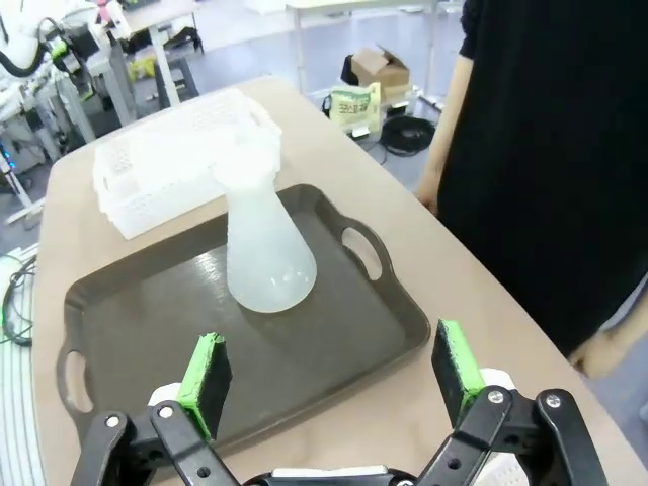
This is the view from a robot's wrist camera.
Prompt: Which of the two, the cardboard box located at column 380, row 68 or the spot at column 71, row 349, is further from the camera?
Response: the cardboard box located at column 380, row 68

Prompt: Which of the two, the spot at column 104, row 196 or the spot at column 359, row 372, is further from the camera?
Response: the spot at column 104, row 196

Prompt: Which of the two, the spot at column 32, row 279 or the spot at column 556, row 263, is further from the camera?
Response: the spot at column 32, row 279

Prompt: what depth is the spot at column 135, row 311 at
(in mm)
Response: about 415 millimetres

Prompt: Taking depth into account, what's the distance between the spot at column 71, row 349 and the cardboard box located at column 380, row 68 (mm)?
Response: about 2155 millimetres

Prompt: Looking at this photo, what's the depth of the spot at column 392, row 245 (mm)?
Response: about 463 millimetres

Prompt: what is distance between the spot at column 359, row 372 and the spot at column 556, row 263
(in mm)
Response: about 268 millimetres

